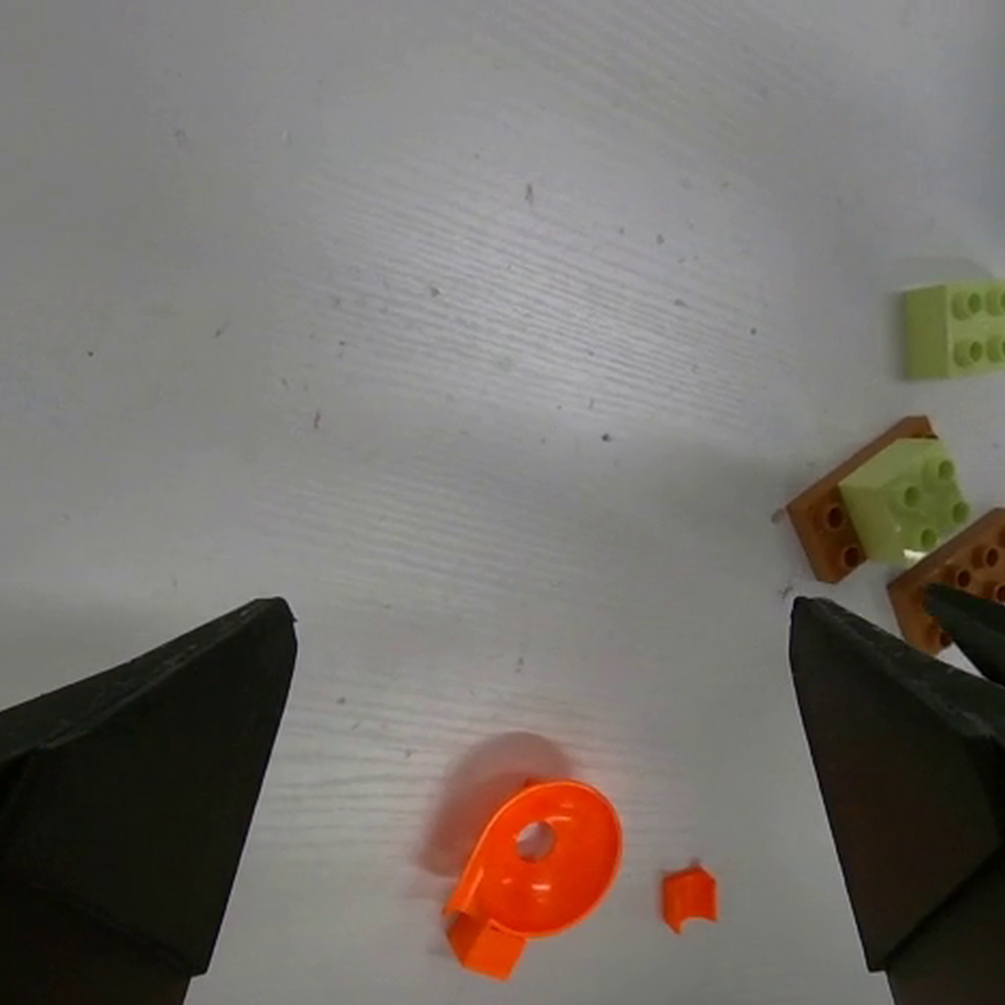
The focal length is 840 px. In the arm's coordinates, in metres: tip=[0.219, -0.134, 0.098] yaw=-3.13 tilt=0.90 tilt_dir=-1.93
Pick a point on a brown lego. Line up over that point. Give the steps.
Brown lego: at (986, 561)
Going straight down, the gripper lands at: (409, 561)
Gap right in the image ≈ 0.215 m
Gap up in the image ≈ -0.010 m
Image right, in the arm's axes = (cos(yaw), sin(yaw)) = (cos(-3.13), sin(-3.13)) = (-1.000, -0.012)
Image up, in the arm's axes = (-sin(yaw), cos(yaw)) = (0.012, -1.000)
Move = gap right × image right + gap up × image up = 0.215 × (-1.000, -0.012) + (-0.010) × (0.012, -1.000) = (-0.215, 0.007) m
Target = tip + move = (0.219, -0.134) + (-0.215, 0.007) = (0.004, -0.127) m
Distance to move = √((-0.215)² + 0.007²) = 0.215 m
Already lined up (within 0.02 m)? 0.215 ≥ 0.02, so no
